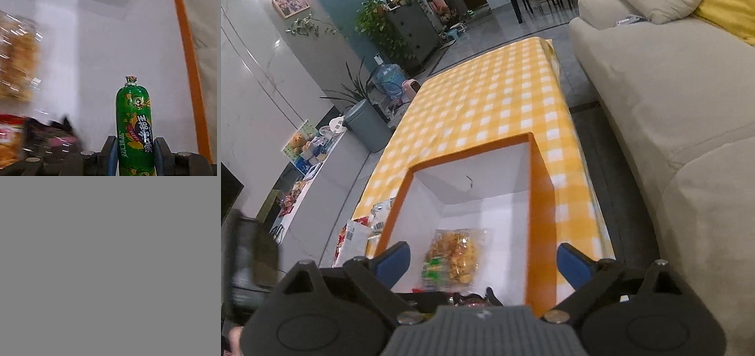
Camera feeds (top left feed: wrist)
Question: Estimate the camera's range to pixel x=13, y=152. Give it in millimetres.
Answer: 188 mm

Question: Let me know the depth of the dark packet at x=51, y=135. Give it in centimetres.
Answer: 21.1 cm

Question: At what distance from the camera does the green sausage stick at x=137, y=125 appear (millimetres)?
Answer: 139 mm

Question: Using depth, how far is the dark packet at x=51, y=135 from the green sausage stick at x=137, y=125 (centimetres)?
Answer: 9.9 cm

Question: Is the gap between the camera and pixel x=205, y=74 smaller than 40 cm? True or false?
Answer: false

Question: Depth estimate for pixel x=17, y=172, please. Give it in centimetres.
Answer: 8.8 cm

